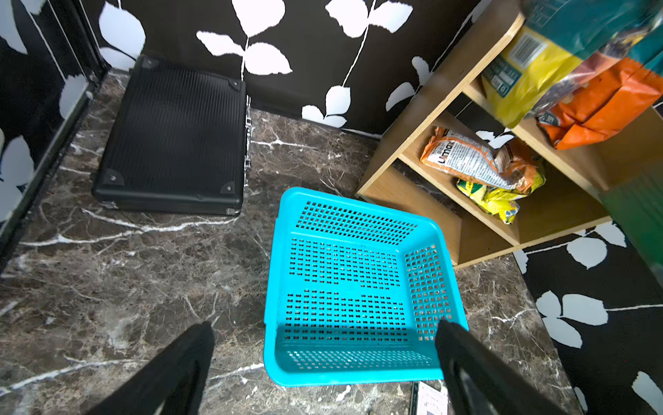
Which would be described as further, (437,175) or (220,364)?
(437,175)

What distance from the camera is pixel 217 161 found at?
1.337ft

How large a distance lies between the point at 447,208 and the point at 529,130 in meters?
0.36

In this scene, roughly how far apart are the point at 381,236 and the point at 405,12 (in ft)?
1.40

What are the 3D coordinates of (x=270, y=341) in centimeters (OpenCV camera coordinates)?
(-6.7, 16.0, 28.4)

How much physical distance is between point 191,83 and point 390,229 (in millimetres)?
487

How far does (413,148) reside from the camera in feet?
1.52

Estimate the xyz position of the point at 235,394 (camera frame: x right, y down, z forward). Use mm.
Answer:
(-127, 254, 327)

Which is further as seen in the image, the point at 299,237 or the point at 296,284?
the point at 299,237

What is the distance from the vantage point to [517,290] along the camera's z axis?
2.169 feet

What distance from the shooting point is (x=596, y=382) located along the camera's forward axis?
594 mm

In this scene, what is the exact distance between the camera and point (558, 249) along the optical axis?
69.7 cm

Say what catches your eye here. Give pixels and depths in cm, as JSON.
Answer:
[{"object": "turquoise basket", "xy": [351, 377], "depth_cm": 29.6}]

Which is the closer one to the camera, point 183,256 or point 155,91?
point 183,256

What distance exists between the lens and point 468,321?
545 millimetres

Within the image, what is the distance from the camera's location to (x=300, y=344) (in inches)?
15.28

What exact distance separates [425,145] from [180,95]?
488 millimetres

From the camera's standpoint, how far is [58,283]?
12.03 inches
